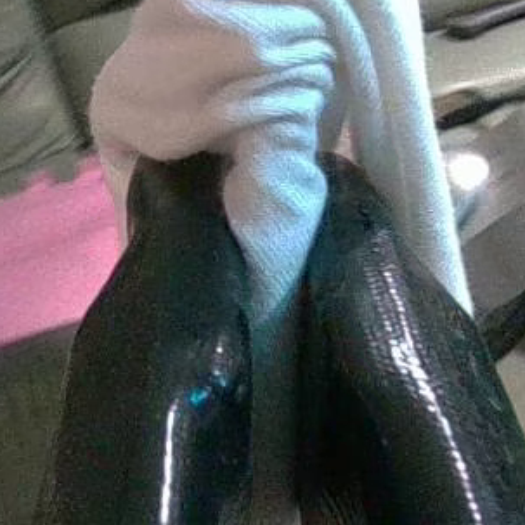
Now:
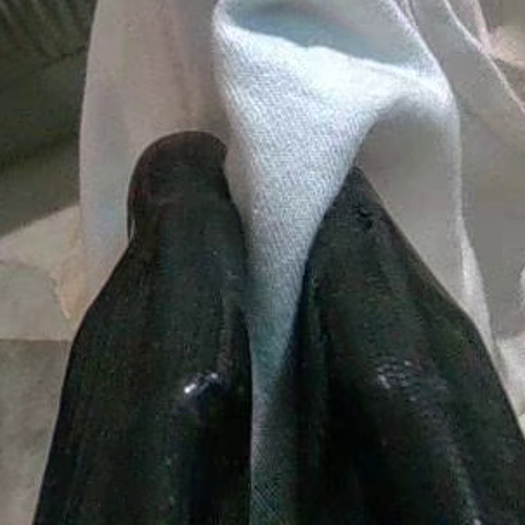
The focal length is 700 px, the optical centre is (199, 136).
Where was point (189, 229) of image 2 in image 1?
on the gripper
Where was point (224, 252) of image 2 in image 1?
on the gripper
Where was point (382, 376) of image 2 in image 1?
on the gripper
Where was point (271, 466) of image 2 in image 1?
on the gripper
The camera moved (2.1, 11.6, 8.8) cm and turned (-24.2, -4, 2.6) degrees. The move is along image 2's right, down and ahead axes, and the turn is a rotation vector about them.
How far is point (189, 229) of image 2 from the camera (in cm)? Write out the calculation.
Match in image 1: it moves with the camera, so can't triangulate
Depth by eye ~ 6.5 cm
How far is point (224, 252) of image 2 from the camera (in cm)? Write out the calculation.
Match in image 1: it moves with the camera, so can't triangulate
Depth by eye ~ 6.3 cm
